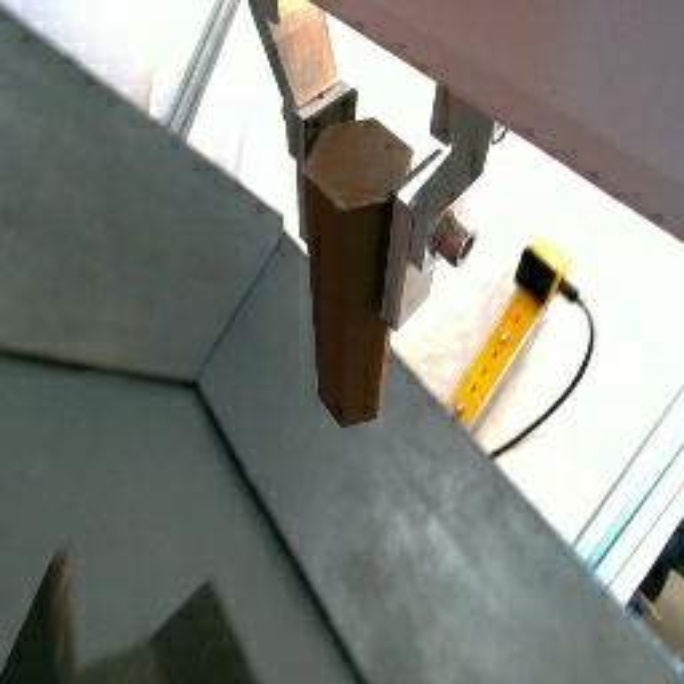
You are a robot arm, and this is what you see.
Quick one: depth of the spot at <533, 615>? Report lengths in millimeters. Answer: 346 millimeters
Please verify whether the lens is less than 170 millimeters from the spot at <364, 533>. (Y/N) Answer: N
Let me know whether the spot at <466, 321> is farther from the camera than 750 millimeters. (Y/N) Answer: N
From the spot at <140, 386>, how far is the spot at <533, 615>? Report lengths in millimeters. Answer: 389 millimeters
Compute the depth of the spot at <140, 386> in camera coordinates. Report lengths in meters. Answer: 0.411 meters
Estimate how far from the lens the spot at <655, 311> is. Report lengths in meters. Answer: 0.451 meters
